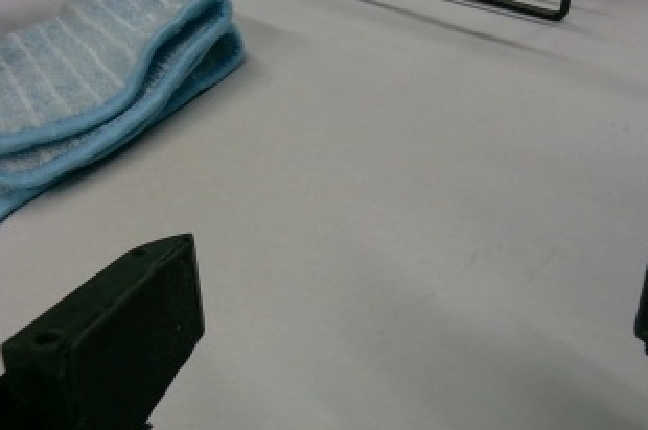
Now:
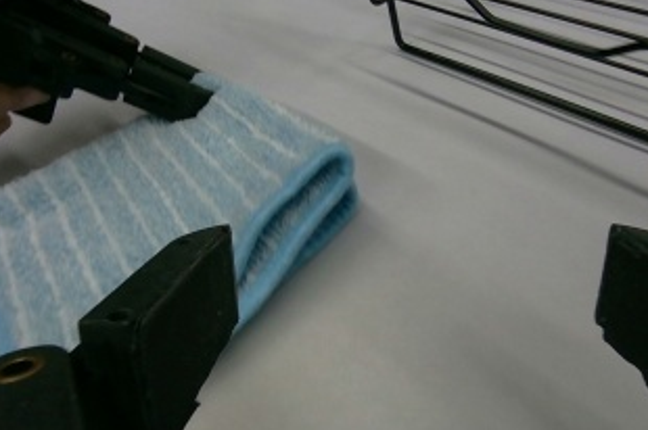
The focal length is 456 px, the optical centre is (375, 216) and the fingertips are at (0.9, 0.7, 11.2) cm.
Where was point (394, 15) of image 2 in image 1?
out of view
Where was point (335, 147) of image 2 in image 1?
out of view
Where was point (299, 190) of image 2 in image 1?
[186, 24]
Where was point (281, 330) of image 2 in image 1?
[175, 135]
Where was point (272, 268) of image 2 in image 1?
[166, 81]
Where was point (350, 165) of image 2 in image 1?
[227, 8]
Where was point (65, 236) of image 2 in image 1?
[8, 79]
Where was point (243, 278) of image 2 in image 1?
[143, 93]
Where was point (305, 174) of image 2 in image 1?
[188, 10]
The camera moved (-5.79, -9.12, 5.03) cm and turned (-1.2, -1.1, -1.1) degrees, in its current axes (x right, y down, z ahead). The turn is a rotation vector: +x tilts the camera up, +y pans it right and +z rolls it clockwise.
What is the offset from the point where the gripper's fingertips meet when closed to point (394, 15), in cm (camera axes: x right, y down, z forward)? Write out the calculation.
In image 1: out of view, so can't triangulate
Depth by eye ≈ 25.0 cm
Right of the camera = (x - centre x) × depth / focal length = (394 - 375) × 25.0 / 456 = 1.0 cm
Down from the camera = (y - centre y) × depth / focal length = (15 - 216) × 25.0 / 456 = -11.0 cm
Offset = (right, down, depth) - fingertips = (1.0, -11.0, 25.0) - (0.9, 0.7, 11.2) = (0.1, -11.7, 13.8) cm
If I closed now, would that point be between the fingertips? no
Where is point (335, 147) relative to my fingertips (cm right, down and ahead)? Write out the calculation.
In image 1: out of view, so can't triangulate
Depth by eye ≈ 17.5 cm
Right of the camera = (x - centre x) × depth / focal length = (335 - 375) × 17.5 / 456 = -1.5 cm
Down from the camera = (y - centre y) × depth / focal length = (147 - 216) × 17.5 / 456 = -2.6 cm
Offset = (right, down, depth) - fingertips = (-1.5, -2.6, 17.5) - (0.9, 0.7, 11.2) = (-2.4, -3.3, 6.3) cm
If I closed now, would that point be between the fingertips? no
